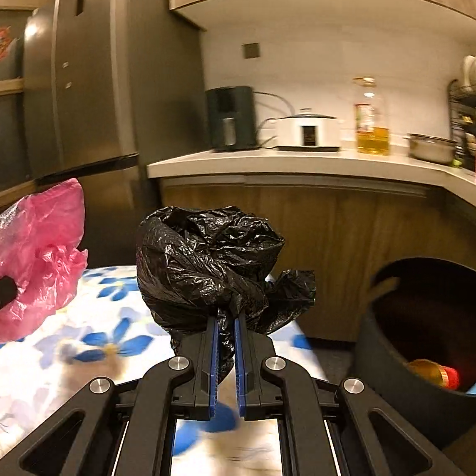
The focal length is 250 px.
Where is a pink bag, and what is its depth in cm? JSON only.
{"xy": [31, 244], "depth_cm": 14.9}
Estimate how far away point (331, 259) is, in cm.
77.9
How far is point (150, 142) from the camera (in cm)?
84.3
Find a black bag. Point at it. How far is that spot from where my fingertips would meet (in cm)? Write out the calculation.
Where the fingertips would meet: at (227, 322), depth ≈ 12.9 cm
Black bag: at (202, 264), depth ≈ 11.7 cm
Ahead = object depth - fingertip depth = 11.7 - 12.9 = -1.2 cm
Right of the fingertips ≈ -1.2 cm
Down from the fingertips ≈ -3.1 cm
Total distance = √(ahead² + right² + down²) = √((-1.2)² + (-1.2)² + (-3.1)²) = 3.5 cm
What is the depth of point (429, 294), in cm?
26.9
